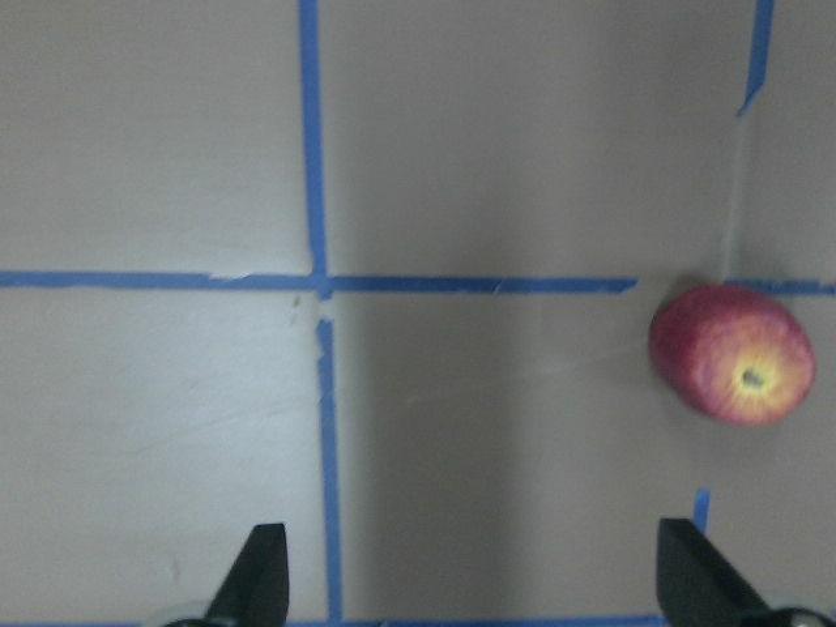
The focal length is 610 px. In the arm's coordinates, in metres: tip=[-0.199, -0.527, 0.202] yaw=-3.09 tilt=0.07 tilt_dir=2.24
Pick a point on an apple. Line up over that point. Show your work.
Apple: pixel (736, 355)
Where the gripper would land: (430, 353)
Offset right in the picture ≈ 0.151 m
Offset up in the picture ≈ 0.009 m
Picture right, in the arm's axes = (cos(yaw), sin(yaw)) = (cos(-3.09), sin(-3.09)) = (-0.999, -0.052)
Picture up, in the arm's axes = (-sin(yaw), cos(yaw)) = (0.052, -0.999)
Move = offset right * picture right + offset up * picture up = 0.151 * (-0.999, -0.052) + 0.009 * (0.052, -0.999) = (-0.150, -0.017) m
New position = tip + move = (-0.199, -0.527) + (-0.150, -0.017) = (-0.349, -0.544) m
Distance to move = sqrt((-0.150)^2 + (-0.017)^2) = 0.151 m
Lined up to begin with (within 0.02 m)? 0.151 >= 0.02, so no
